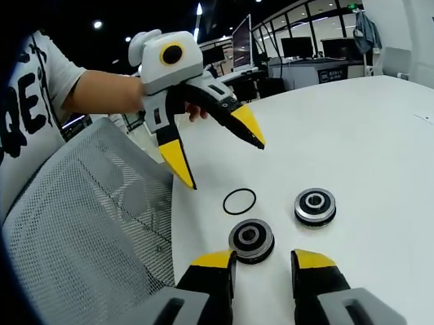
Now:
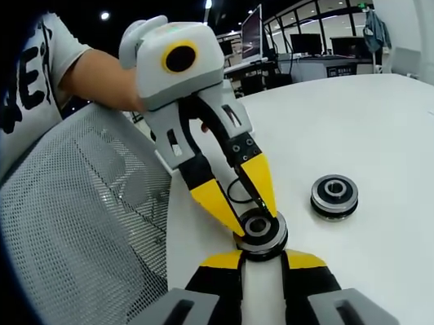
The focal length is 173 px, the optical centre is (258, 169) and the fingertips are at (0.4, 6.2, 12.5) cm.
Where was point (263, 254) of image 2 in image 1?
[253, 258]
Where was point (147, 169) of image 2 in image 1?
[144, 181]
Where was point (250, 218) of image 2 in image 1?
[242, 228]
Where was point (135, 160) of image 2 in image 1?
[132, 171]
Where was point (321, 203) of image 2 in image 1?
[303, 214]
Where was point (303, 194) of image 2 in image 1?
[288, 206]
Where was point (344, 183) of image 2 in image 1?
[323, 196]
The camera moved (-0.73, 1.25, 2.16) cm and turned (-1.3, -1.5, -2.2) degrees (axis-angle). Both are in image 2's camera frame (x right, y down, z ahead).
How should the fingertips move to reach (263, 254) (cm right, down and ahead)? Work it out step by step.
Match in image 1: (253, 258)
Lens distortion: too large to triangulate
Depth ≈ 11.3 cm
Right of the camera ≈ 0.4 cm
Down from the camera ≈ 6.0 cm
Offset = (right, down, depth) − fingertips = (0.4, 6.0, 11.3) − (0.4, 6.2, 12.5) = (0.0, -0.2, -1.2) cm
Between the fingers? yes
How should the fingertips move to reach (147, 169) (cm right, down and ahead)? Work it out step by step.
Match in image 1: (144, 181)
Lens distortion: too large to triangulate
Depth ≈ 22.8 cm
Right of the camera ≈ -17.1 cm
Down from the camera ≈ 0.0 cm
Offset = (right, down, depth) − fingertips = (-17.1, 0.0, 22.8) − (0.4, 6.2, 12.5) = (-17.5, -6.2, 10.3) cm
Between the fingers? no
